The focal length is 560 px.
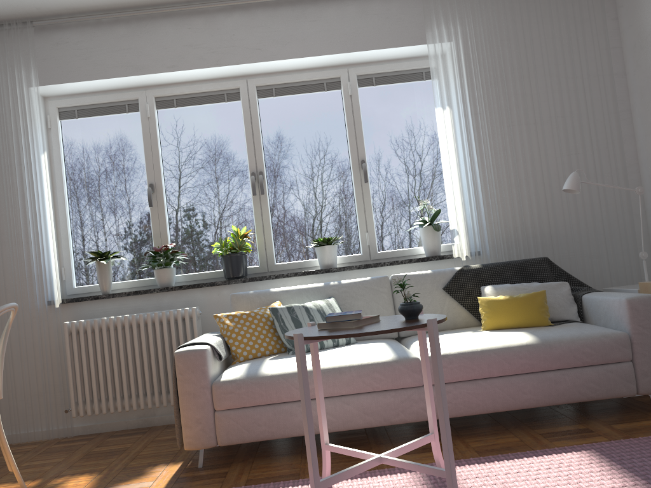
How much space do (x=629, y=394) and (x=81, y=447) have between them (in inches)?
124

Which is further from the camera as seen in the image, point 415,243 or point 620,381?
point 415,243

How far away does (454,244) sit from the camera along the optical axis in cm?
390

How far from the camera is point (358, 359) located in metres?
2.83

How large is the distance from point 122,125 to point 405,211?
2.22 metres

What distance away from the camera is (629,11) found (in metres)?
3.92

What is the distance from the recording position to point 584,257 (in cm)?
389

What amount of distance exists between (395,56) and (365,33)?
0.30m

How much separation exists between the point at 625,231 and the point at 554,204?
523mm

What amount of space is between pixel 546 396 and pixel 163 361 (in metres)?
2.35

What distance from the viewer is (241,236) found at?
4.00 metres

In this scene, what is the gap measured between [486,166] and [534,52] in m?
0.88

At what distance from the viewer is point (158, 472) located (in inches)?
111

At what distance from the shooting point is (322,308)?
3.35 meters

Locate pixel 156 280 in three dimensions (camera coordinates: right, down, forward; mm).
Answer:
(-1187, 188, 3963)

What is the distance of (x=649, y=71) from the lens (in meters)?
3.77

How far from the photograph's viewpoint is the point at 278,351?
324 cm

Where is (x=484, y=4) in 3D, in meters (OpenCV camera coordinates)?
(1.12, -1.75, 3.95)

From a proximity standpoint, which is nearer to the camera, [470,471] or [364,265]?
[470,471]

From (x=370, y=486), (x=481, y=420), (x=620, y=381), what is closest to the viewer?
(x=370, y=486)

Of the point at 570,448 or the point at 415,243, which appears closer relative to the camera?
the point at 570,448

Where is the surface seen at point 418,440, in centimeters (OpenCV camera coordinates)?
(37, 75, 227)

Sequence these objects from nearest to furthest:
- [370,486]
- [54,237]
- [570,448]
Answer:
[370,486] → [570,448] → [54,237]
